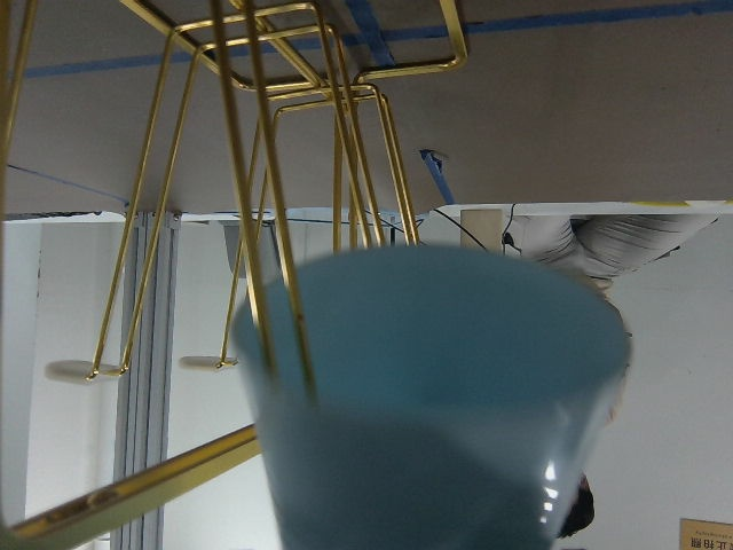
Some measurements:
Please compare pixel (477, 125) and pixel (633, 249) and say which is nearer to the camera. Tell me briefly. Looking at pixel (477, 125) and pixel (633, 249), the camera sits closer to pixel (477, 125).
Given pixel (652, 144) and pixel (480, 16), return the one farther from the camera. Tell me briefly. Between pixel (652, 144) and pixel (480, 16), the greater distance from the camera belongs to pixel (652, 144).
Looking at this photo, would you say pixel (95, 141) is nearer to the camera than pixel (195, 52)? Reply YES or NO. NO.
From where this photo was taken, how far away is pixel (520, 23), in inches? Tell me briefly. Pixel (520, 23) sits 9.1 inches from the camera.
Measure how far pixel (480, 16) and pixel (195, 52) are from each other. Measure in inches. Tell me briefly. The distance of pixel (480, 16) from pixel (195, 52) is about 5.3 inches.
